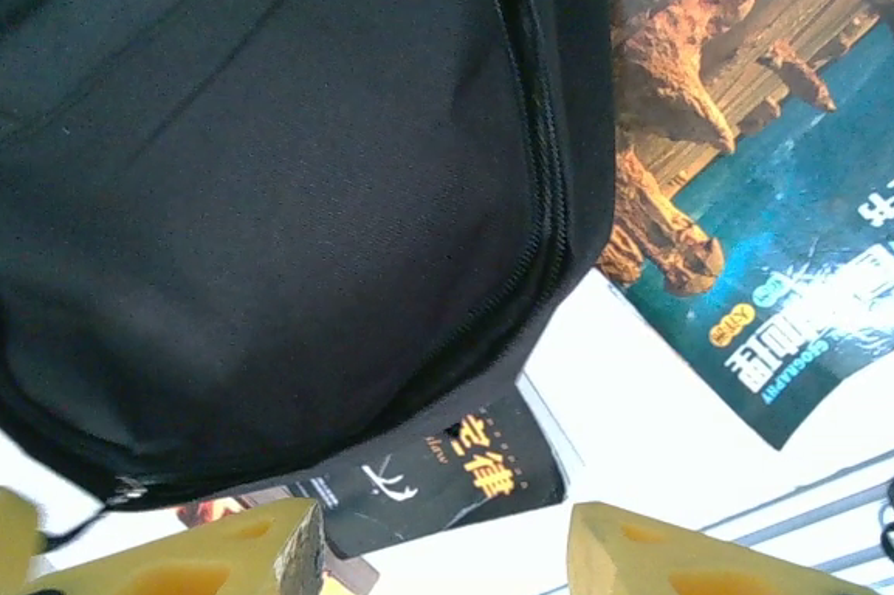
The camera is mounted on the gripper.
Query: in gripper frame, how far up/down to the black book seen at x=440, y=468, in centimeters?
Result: down 18.2cm
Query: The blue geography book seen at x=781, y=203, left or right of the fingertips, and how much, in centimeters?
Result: right 14.0cm
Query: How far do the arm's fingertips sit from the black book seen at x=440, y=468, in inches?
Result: 11.3in
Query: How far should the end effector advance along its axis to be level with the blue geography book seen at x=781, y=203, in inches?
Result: 7.0in
